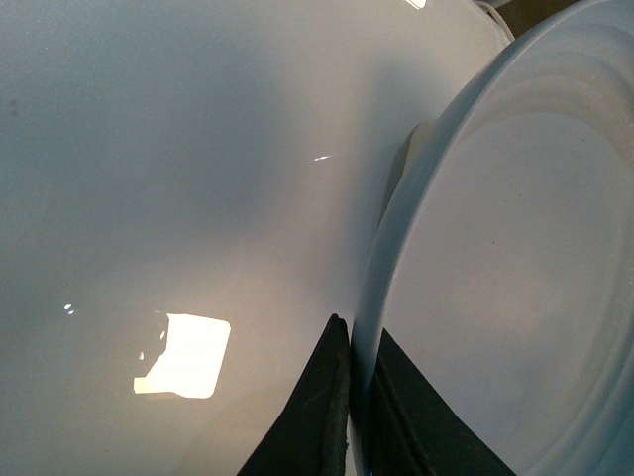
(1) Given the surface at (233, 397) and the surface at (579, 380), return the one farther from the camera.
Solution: The surface at (233, 397).
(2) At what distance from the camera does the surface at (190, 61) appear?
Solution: 33.4 centimeters.
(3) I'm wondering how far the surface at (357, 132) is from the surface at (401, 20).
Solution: 15.9 centimeters.
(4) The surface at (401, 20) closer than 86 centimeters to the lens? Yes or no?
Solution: Yes.
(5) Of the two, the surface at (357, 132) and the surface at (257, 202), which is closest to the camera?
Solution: The surface at (257, 202).
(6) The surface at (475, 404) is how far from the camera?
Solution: 14.8 centimeters.
